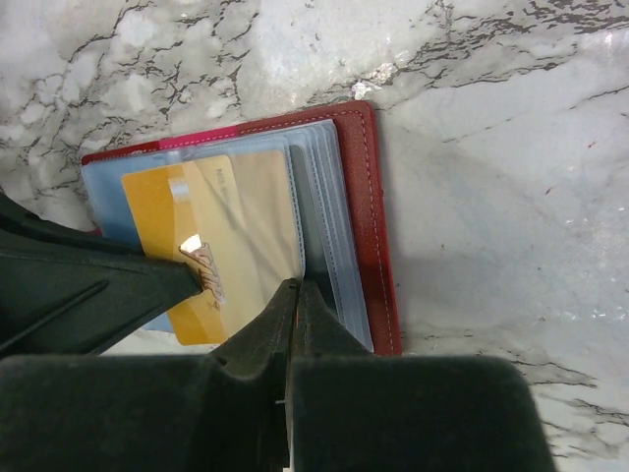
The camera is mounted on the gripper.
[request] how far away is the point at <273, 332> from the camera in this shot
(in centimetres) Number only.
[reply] 9.3
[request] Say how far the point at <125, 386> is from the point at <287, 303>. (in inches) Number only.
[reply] 3.3
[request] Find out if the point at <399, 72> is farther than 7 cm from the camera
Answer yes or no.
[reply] yes
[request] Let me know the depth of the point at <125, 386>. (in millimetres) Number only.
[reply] 32
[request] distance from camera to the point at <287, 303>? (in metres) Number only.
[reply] 0.116
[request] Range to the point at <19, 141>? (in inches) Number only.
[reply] 8.9
